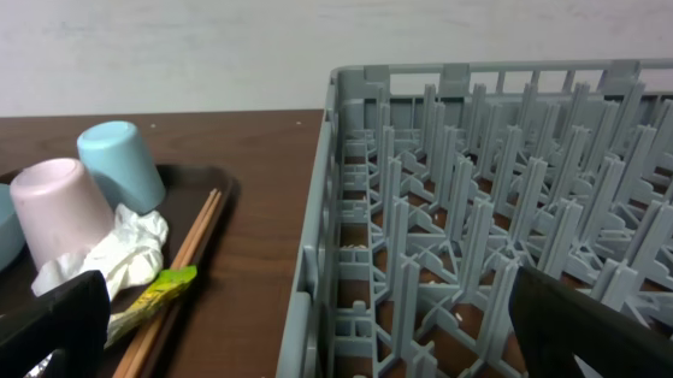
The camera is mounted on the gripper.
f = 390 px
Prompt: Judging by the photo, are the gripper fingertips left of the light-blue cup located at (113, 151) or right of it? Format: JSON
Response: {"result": "right"}

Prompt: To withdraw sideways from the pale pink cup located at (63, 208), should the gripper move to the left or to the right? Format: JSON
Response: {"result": "right"}

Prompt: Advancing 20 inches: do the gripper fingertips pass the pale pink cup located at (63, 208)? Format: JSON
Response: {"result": true}

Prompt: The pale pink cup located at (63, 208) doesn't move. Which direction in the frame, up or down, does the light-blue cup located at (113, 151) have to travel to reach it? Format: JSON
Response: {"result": "down"}

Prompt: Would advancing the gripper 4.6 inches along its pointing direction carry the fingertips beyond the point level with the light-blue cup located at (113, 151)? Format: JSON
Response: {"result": false}

